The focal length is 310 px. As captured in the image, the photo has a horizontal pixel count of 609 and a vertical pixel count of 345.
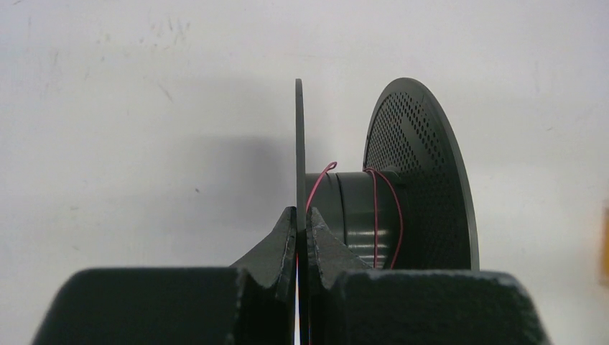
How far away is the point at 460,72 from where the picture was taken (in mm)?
449

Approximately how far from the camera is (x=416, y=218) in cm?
15.3

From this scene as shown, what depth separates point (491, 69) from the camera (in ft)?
1.515

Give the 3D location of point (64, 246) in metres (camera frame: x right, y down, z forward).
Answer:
(-0.247, 0.072, 0.310)

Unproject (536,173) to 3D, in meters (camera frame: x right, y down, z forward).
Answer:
(0.326, -0.003, 0.442)

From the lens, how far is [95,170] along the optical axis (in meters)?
0.328

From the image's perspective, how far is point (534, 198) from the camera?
1.424 ft

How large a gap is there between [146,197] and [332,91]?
25.2 cm

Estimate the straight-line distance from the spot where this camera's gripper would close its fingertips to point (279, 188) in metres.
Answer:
0.216

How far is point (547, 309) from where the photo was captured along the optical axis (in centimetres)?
40.6

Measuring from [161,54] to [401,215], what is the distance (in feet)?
1.126

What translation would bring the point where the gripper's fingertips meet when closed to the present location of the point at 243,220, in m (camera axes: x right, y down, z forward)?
(-0.071, 0.031, 0.200)

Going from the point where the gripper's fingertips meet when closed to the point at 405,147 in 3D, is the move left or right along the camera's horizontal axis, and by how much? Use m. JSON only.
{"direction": "right", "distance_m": 0.053}

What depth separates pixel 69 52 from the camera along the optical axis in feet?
1.134

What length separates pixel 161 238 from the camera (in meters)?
0.329

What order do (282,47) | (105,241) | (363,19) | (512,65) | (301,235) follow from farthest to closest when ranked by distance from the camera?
(512,65)
(363,19)
(282,47)
(105,241)
(301,235)

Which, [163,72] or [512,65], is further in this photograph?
[512,65]

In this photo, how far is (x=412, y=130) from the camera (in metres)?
0.159

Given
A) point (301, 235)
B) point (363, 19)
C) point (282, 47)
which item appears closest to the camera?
point (301, 235)

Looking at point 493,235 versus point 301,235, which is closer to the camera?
point 301,235

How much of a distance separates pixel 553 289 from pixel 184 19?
0.591m

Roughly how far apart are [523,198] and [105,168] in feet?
1.736

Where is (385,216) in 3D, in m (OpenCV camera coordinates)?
(0.040, 0.022, 0.164)

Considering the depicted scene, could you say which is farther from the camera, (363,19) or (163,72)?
(363,19)

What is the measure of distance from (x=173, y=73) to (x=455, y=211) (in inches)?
13.86

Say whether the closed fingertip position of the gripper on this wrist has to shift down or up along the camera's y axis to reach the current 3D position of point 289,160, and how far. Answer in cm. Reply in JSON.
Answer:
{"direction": "up", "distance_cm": 3.6}

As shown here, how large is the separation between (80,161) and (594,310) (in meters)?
0.668
